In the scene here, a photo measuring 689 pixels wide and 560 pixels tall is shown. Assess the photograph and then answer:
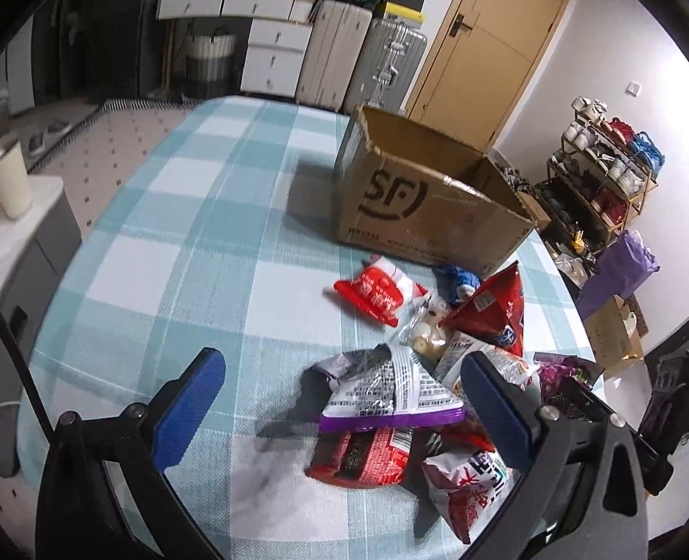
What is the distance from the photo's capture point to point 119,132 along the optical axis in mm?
1173

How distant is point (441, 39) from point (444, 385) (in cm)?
290.0

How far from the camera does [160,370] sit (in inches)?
7.56

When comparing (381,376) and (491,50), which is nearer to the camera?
(381,376)

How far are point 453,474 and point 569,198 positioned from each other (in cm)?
228.9

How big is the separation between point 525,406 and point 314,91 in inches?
87.38

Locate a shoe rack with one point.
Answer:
(602, 175)

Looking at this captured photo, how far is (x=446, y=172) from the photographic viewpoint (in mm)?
428

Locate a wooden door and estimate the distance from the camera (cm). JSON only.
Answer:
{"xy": [482, 59], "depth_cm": 189.5}

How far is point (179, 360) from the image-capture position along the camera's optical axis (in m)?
0.20

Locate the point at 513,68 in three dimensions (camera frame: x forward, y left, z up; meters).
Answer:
(1.905, -1.773, 2.179)

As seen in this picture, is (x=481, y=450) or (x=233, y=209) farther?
(x=233, y=209)

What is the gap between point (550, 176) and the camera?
179.2 centimetres

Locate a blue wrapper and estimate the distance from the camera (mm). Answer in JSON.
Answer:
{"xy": [460, 281], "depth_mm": 321}

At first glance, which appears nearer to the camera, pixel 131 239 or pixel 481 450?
pixel 481 450

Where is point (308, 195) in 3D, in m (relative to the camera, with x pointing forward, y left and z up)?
(0.380, 0.051, 0.117)

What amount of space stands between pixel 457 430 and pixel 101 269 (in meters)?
0.38

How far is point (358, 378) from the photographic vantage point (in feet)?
0.55

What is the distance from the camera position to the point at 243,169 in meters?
0.38

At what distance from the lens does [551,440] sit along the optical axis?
5.1 cm
